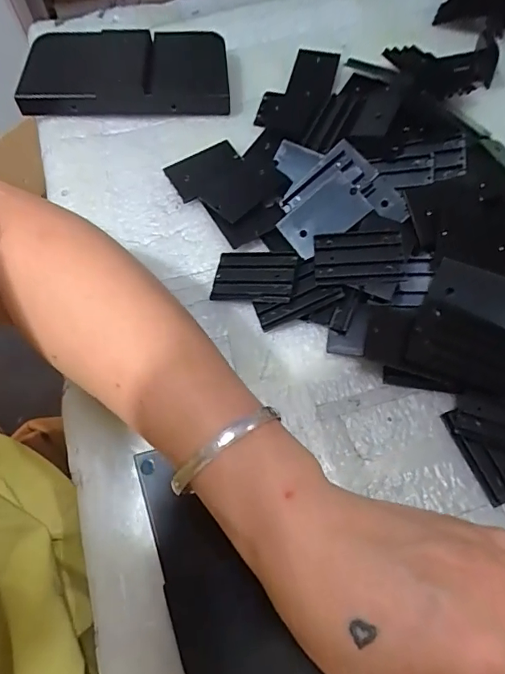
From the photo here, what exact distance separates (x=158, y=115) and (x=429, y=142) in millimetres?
208

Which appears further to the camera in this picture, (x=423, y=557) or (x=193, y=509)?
(x=193, y=509)

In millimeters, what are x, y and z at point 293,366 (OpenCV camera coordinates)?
(26, 18, 295)

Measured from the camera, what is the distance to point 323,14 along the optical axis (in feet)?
1.396

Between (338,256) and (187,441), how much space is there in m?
0.161

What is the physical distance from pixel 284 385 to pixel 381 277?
3.48 inches

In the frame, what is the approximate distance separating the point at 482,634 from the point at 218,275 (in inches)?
9.41

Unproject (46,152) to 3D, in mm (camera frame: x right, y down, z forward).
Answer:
(-166, -148, 382)

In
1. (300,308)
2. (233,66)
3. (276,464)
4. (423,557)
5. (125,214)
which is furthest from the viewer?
(233,66)

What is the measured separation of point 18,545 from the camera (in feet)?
0.950

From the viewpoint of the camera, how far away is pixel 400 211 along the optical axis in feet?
1.007

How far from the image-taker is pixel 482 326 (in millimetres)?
283

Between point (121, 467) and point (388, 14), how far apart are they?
0.470 m

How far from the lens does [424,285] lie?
0.986 feet

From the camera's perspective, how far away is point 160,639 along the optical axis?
0.236m

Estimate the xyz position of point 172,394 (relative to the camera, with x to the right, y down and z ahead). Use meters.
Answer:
(-0.032, 0.023, 0.193)

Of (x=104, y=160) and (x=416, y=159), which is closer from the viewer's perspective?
(x=416, y=159)

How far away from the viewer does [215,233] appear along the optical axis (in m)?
0.339

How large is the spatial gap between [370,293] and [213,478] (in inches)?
6.31

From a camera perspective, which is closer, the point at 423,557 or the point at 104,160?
the point at 423,557

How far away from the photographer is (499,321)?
0.939ft

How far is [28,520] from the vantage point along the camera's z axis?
303 mm

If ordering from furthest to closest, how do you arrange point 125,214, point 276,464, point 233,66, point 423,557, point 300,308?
point 233,66 → point 125,214 → point 300,308 → point 276,464 → point 423,557
